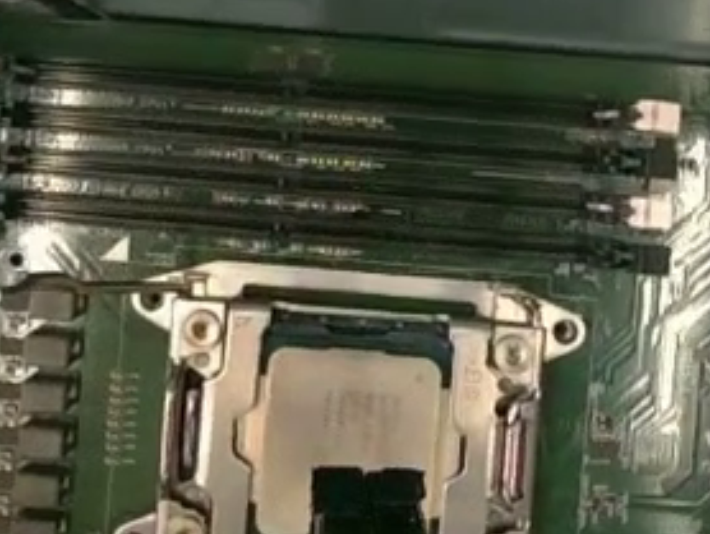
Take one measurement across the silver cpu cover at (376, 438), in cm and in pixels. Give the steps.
Physical span ≈ 8.2 cm
Edges: (165, 423), (535, 451)
Apparent span = sqrt((535 - 165)^2 + (451 - 423)^2) = 371 px
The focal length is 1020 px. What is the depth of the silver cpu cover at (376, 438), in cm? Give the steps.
Distance = focal length * physical span / apparent span = 1020 * 8.2 / 371 = 22.5 cm
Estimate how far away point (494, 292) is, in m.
0.227
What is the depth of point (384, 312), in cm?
22.5
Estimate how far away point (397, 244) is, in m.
0.230
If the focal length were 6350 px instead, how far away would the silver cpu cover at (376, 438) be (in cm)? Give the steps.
Distance = focal length * physical span / apparent span = 6350 * 8.2 / 371 = 140.4 cm
